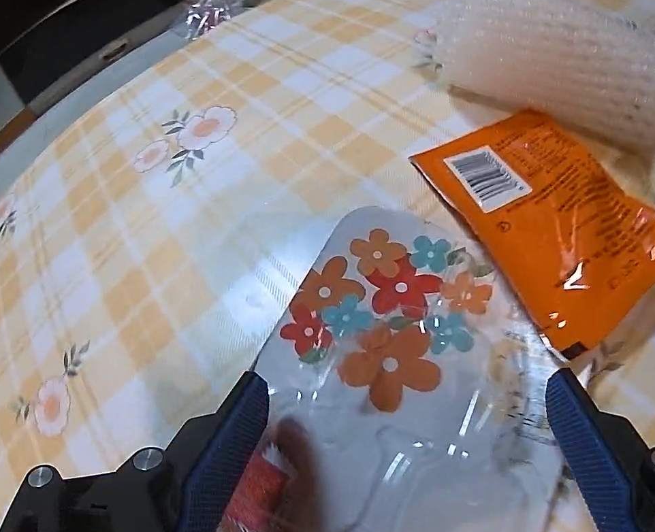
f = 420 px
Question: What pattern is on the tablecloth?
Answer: Yellow and white checks with pale flowers

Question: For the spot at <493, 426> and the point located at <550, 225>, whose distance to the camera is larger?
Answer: The point located at <550, 225>.

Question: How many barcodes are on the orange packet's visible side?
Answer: One

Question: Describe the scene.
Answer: A clear plastic package decorated with flowers lies on a patterned tablecloth, between the two dark jaws of a gripper. A shiny packet with a barcode lies beside it, and a roll of what looks like bubble wrap is at the top right. Part of something red shows through the plastic near the bottom.

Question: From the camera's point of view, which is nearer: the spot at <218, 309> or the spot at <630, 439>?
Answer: The spot at <630, 439>, I think.

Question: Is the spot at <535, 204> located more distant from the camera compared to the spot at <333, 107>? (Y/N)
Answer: N

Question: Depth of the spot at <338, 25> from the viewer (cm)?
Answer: It's roughly 27.2 centimetres from the lens.

